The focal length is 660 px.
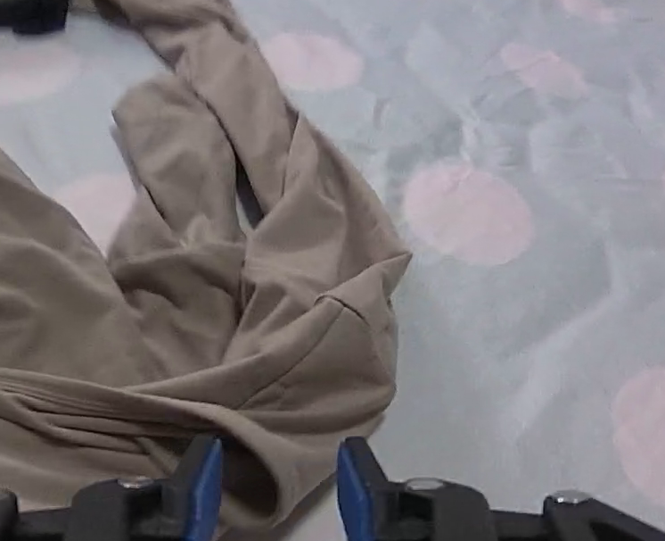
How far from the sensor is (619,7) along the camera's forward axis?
59.6 cm

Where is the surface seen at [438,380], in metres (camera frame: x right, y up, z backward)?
(0.043, -0.044, -0.267)

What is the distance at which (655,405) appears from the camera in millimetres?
275

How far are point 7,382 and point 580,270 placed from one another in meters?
0.267

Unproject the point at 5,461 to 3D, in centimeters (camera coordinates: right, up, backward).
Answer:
(-8.6, -5.0, -15.9)

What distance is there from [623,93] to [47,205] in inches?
16.11

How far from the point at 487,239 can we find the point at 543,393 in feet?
0.290

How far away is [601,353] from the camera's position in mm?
291

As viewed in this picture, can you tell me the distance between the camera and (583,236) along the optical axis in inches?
13.49

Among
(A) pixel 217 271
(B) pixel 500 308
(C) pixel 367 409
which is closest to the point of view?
(C) pixel 367 409

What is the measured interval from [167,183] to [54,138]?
0.276ft

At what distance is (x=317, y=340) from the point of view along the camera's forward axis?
200 millimetres

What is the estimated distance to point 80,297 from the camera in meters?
0.237

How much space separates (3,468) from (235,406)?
68 millimetres

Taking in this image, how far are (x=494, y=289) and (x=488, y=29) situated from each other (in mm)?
275

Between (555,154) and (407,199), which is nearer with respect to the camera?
(407,199)

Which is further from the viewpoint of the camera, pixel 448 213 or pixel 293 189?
pixel 448 213

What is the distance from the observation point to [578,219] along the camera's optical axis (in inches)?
13.82

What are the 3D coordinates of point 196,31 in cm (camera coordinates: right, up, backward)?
(-8.3, 15.1, -39.9)

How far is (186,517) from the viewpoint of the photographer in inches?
3.64

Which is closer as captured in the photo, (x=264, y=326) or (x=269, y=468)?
(x=269, y=468)

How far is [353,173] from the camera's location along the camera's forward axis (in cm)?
30.2

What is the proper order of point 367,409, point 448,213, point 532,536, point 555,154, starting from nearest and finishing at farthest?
point 532,536 → point 367,409 → point 448,213 → point 555,154
